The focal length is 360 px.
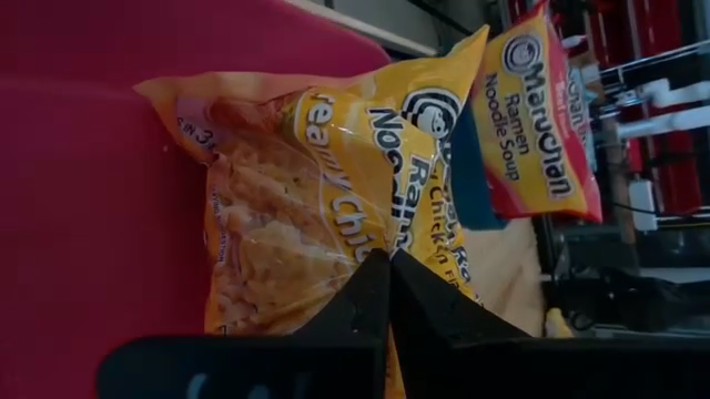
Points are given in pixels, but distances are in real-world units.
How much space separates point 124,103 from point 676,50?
14.446 feet

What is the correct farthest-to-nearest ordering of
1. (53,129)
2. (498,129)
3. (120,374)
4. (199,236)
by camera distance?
1. (498,129)
2. (199,236)
3. (53,129)
4. (120,374)

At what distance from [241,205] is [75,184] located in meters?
0.047

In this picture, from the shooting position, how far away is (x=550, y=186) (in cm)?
21.8

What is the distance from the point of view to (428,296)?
0.072 metres

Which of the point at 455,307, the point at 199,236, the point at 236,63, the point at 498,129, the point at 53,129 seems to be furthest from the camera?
the point at 498,129

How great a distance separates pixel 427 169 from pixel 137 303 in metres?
0.100

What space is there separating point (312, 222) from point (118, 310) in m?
0.066

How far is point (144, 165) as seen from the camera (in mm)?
119

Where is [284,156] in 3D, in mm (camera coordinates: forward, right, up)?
(109, -22, 14)

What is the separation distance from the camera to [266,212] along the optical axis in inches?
4.31

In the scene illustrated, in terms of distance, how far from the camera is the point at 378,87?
0.388 feet

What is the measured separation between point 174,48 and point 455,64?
0.102 m

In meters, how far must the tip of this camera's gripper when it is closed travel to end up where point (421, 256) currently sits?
0.010

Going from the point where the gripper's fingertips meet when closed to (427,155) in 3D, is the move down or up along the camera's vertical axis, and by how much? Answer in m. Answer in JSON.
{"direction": "up", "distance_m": 0.033}

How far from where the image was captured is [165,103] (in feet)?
0.397

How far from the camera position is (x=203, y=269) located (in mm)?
133

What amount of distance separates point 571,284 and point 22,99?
0.716 meters

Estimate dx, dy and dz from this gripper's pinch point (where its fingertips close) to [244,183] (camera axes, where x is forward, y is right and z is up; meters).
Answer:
(0.001, -0.045, 0.025)

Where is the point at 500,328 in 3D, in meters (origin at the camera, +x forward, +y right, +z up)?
(0.060, 0.024, -0.021)

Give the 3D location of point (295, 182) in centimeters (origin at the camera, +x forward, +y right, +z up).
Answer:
(10.7, -1.8, 0.6)

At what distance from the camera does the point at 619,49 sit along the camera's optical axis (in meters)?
3.314

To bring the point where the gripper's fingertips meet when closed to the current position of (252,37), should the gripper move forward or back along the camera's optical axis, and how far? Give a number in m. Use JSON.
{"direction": "forward", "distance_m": 0.051}

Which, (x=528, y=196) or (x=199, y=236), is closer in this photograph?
(x=199, y=236)

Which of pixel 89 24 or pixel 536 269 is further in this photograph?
pixel 536 269

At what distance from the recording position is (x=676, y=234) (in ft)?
12.215

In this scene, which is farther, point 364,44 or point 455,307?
point 364,44
